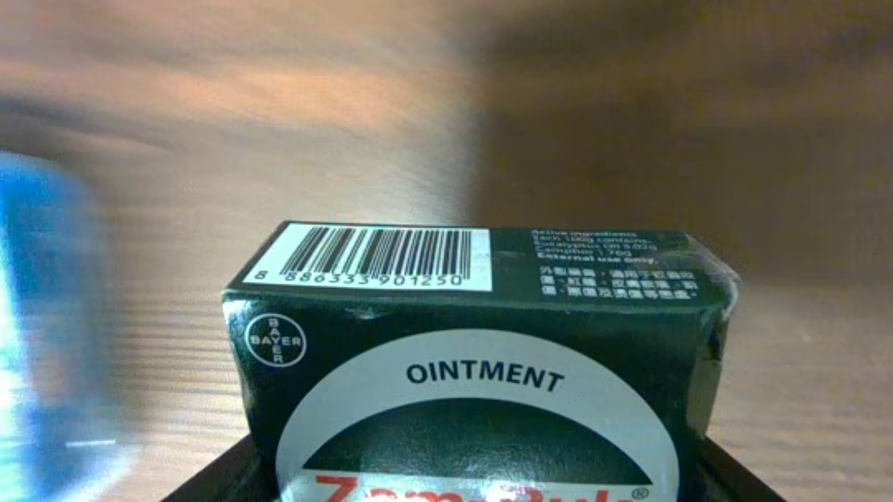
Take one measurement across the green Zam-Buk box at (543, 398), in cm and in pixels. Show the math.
True span ~ 5.8 cm
Edge pixels: (244, 390), (712, 403)
Apparent span = sqrt((712 - 244)**2 + (403 - 390)**2) = 468 px
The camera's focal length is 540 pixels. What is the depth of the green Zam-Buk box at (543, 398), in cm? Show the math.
Distance from the camera = focal length * true span / apparent span = 540 * 5.8 / 468 = 6.7 cm
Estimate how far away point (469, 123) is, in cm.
12.8
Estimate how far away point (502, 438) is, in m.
0.066
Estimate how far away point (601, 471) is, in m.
0.067
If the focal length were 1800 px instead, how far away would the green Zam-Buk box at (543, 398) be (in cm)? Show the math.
Distance from the camera = focal length * true span / apparent span = 1800 * 5.8 / 468 = 22.3 cm
